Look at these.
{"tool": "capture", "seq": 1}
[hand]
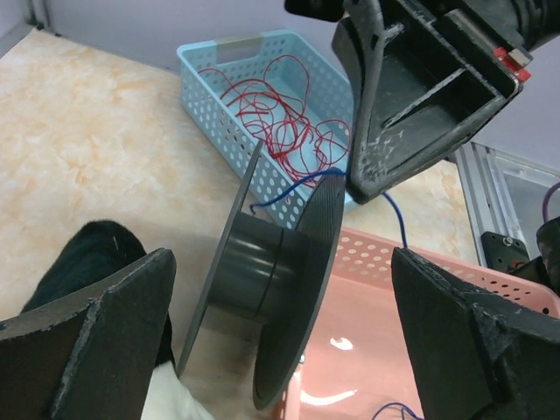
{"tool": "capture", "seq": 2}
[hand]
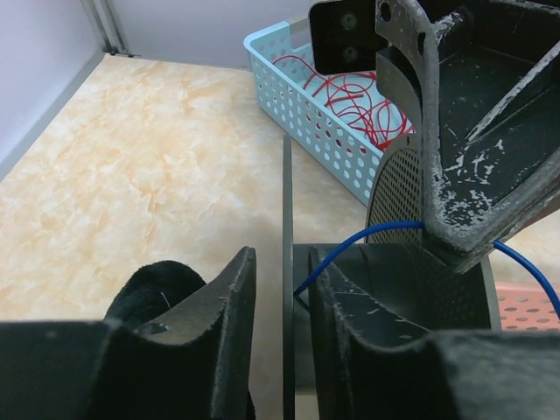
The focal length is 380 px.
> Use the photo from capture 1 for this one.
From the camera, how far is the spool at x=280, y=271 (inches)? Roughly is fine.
About 11 inches
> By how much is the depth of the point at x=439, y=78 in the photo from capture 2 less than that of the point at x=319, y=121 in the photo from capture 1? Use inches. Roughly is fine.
19 inches
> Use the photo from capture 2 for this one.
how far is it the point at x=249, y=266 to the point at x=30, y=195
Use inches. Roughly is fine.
About 15 inches
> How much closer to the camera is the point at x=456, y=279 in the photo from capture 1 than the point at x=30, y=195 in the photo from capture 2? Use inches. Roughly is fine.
11 inches
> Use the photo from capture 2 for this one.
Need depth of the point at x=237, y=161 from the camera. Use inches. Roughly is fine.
About 16 inches
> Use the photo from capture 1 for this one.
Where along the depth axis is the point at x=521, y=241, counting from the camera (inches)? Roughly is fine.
About 22 inches
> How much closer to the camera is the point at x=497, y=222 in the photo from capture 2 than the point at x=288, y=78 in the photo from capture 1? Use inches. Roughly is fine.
21 inches
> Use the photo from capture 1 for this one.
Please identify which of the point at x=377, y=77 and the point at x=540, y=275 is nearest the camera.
The point at x=377, y=77
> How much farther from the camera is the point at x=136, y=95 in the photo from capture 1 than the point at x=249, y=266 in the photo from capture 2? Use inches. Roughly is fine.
16 inches
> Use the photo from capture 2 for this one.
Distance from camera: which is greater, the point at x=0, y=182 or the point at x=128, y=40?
The point at x=128, y=40
